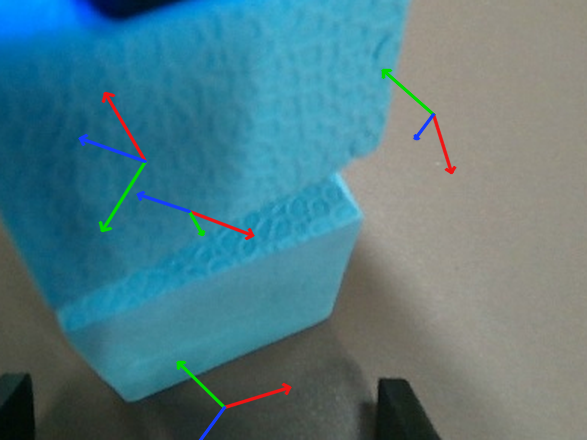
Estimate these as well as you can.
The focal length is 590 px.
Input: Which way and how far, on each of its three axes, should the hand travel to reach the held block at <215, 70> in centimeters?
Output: 0.6 centimetres to the right / 8.3 centimetres up / 8.1 centimetres back
